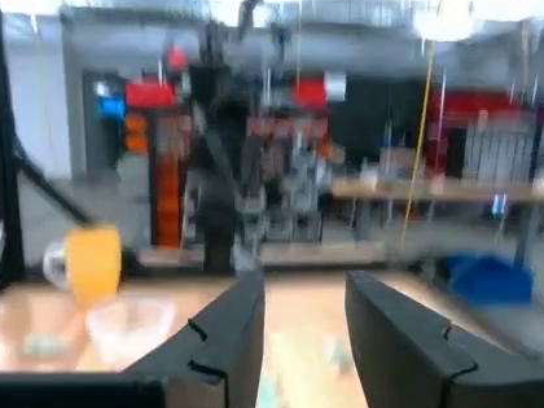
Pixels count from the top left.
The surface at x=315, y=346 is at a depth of 54.1 centimetres.
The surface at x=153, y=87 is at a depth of 239.1 centimetres.
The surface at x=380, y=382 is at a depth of 8.1 centimetres.
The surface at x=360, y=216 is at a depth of 274.0 centimetres.
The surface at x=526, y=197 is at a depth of 244.4 centimetres.
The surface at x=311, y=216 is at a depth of 245.6 centimetres.
